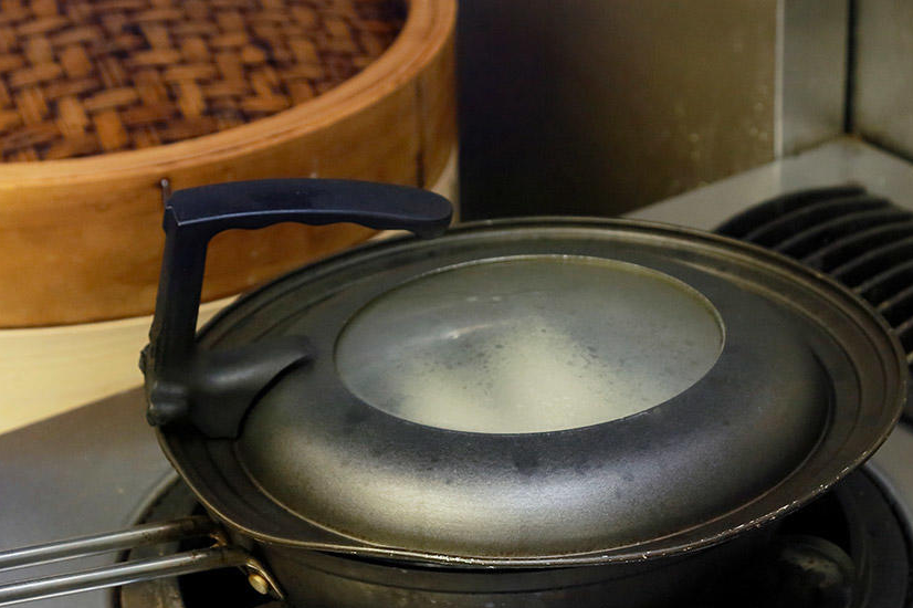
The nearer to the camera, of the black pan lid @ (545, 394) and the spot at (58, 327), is the black pan lid @ (545, 394).
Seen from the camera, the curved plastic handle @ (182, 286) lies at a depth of 76.8 centimeters.
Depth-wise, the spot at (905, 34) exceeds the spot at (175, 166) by 16.2 centimeters.
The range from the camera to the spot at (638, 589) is 75.1 centimeters.
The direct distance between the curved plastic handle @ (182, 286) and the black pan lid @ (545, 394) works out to 13.6 centimeters.
